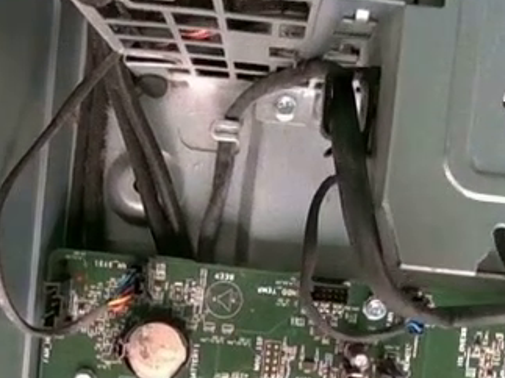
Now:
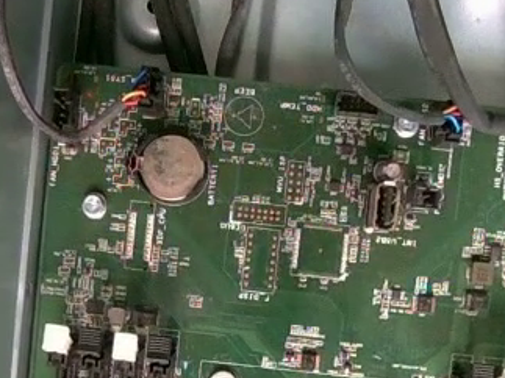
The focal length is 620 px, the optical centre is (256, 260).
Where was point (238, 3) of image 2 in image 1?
[219, 183]
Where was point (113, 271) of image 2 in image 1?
out of view
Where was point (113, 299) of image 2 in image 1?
out of view
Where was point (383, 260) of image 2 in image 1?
out of view
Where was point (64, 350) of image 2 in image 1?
out of view
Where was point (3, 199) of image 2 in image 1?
out of view
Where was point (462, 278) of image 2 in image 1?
out of view
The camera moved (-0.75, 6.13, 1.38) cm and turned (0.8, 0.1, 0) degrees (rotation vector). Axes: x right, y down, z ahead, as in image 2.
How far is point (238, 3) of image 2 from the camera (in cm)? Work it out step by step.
Same point in image 1: (219, 183)
Lens distortion: small
Corrected for the turn = (219, 183) rotated by (-0.8, -0.1, 0) degrees = (218, 192)
Shift in y = 192 − 3 = 189 px
Pixels from centre = 192 − 260 = -68 px
Depth = (focal length × move down − pixels from centre × move ahead) / shift = (620 × 6.13 − (-68) × 1.38) / 189 = (3800.6 − (-93.84)) / 189 = 3894.44 / 189 = 20.6 cm
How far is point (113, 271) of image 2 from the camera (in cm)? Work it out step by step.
Same point in image 1: out of view, so can't triangulate
Depth by eye ≈ 19.6 cm
